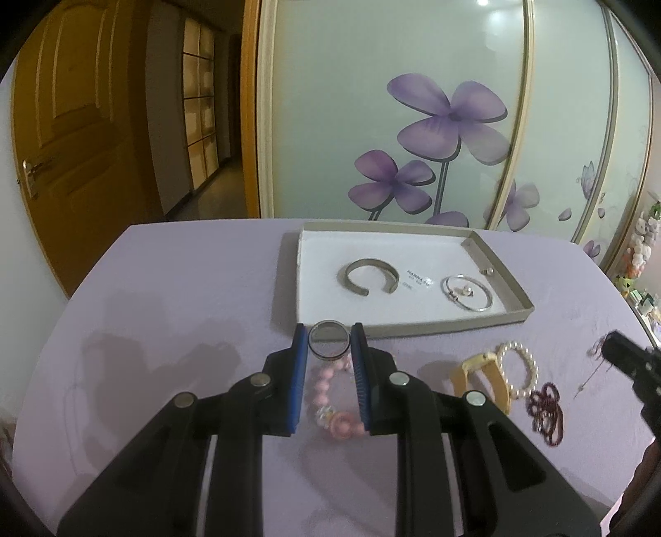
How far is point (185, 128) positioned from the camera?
1879 millimetres

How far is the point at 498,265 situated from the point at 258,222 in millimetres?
393

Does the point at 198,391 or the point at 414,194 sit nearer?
the point at 198,391

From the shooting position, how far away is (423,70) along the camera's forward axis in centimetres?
50.3

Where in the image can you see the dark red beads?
(545, 409)

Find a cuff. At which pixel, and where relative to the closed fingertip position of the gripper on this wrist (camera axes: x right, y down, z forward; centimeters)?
(368,273), offset (4.9, -3.0, 19.0)

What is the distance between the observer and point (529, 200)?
2.626 feet

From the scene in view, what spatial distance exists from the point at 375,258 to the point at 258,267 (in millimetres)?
157

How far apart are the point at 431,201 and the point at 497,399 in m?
0.712

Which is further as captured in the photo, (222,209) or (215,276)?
(222,209)

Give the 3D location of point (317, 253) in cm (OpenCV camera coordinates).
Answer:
(-1.7, -2.1, 34.3)

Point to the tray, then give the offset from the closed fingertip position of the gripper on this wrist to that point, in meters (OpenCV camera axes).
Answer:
[499,267], offset (0.257, -0.037, 0.191)

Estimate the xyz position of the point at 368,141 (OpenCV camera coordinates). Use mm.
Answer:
(109, -361, 643)

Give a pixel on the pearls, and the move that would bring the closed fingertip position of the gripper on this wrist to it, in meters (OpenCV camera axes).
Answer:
(519, 368), offset (0.211, 0.075, 0.077)

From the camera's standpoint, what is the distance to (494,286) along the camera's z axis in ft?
1.028

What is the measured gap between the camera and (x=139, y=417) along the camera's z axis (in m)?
0.147

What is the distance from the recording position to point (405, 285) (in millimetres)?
306

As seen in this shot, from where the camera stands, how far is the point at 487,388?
0.639 ft

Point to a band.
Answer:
(329, 339)

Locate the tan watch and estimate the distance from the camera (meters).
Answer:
(483, 378), 0.204 meters

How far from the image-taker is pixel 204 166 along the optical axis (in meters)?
2.526

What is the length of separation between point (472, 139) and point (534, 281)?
1.756 ft

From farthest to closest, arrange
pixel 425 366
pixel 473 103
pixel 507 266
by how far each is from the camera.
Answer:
pixel 473 103, pixel 507 266, pixel 425 366
